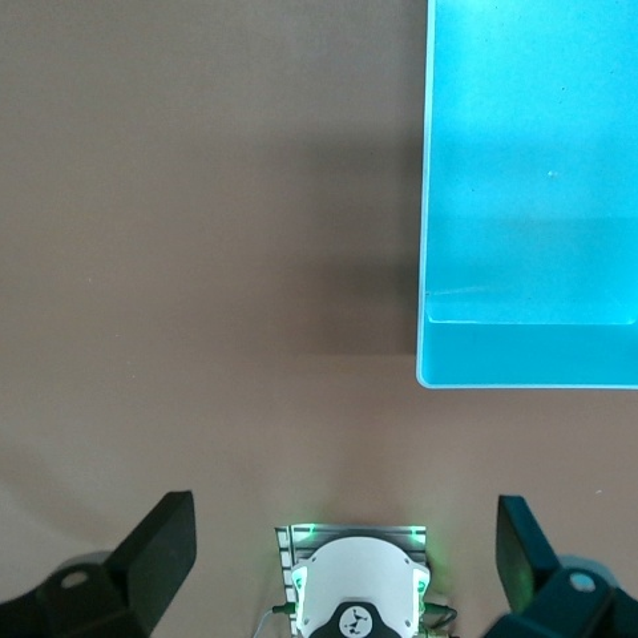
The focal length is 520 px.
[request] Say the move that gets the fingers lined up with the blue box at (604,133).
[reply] right: 20.4 centimeters, up: 18.9 centimeters
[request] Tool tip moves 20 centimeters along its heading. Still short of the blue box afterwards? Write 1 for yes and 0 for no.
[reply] 1
